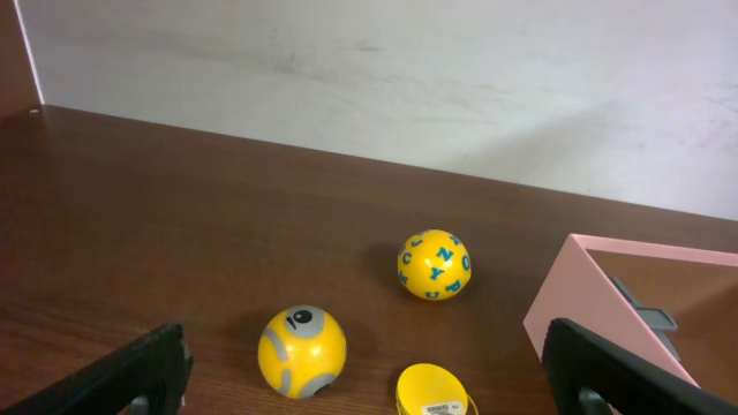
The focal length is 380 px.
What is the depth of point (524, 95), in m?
0.560
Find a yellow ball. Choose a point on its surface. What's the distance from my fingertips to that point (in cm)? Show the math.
Where the fingertips would meet: pixel (366, 340), depth ≈ 9.5 cm
Yellow ball: pixel (434, 263), depth ≈ 31.9 cm
Ahead = object depth - fingertip depth = 31.9 - 9.5 = 22.4 cm
Right of the fingertips ≈ 5.5 cm
Down from the fingertips ≈ 1.3 cm
Total distance = sqrt(ahead^2 + right^2 + down^2) = sqrt(22.4^2 + 5.5^2 + 1.3^2) = 23.1 cm
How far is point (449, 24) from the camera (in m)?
0.522
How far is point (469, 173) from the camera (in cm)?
62.4
